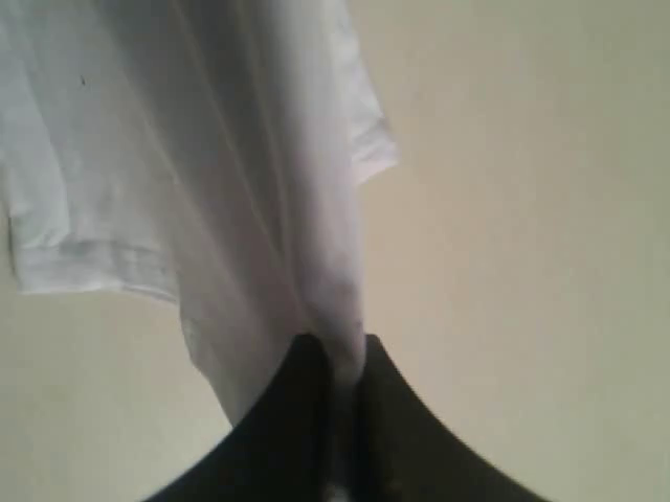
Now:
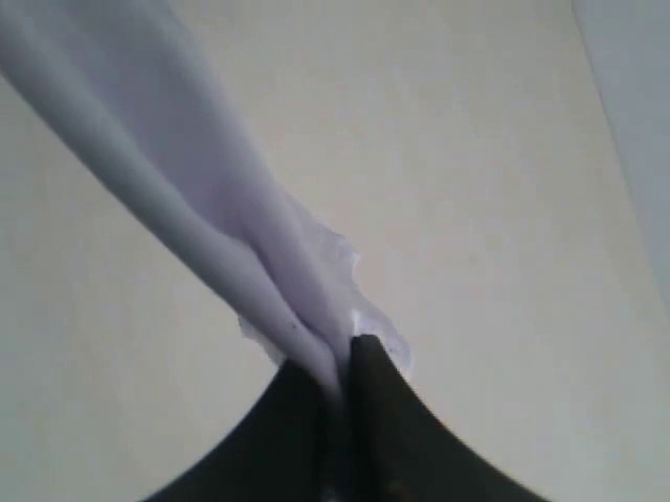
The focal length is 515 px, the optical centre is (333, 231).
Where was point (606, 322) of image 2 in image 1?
[639, 270]
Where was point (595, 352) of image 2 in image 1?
[614, 307]
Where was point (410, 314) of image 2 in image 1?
[371, 240]
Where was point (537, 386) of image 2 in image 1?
[530, 345]
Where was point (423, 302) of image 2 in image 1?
[392, 225]
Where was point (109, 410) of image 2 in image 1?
out of view
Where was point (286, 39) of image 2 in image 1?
out of view
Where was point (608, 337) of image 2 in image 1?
[637, 288]
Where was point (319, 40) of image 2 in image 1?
out of view
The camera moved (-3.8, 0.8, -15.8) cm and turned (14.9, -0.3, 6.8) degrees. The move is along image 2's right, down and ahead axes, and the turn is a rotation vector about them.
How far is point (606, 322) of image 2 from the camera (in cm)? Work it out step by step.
Same point in image 1: (639, 270)
Lens distortion: small
Corrected for the turn = (639, 270) rotated by (-14.9, 0.3, -6.8) degrees = (668, 371)
Parallax in x = 668 - 606 = 62 px
Pixels from centre = 668 - 333 = 335 px
Depth = (focal length × move right - pixels from centre × move ahead) / parallax = (515 × (-3.8) - 335 × (-15.8)) / 62 = (-1957 - (-5293)) / 62 = 3336 / 62 = 53.8 cm
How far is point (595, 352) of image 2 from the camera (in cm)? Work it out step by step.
Same point in image 1: (614, 307)
Lens distortion: small
Corrected for the turn = (614, 307) rotated by (-14.9, 0.3, -6.8) degrees = (653, 415)
Parallax in y = 415 - 352 = 63 px
Pixels from centre = 415 - 231 = 184 px
Depth = (focal length × move down - pixels from centre × move ahead) / parallax = (515 × 0.8 - 184 × (-15.8)) / 63 = (412 - (-2907.2)) / 63 = 3319.2 / 63 = 52.7 cm
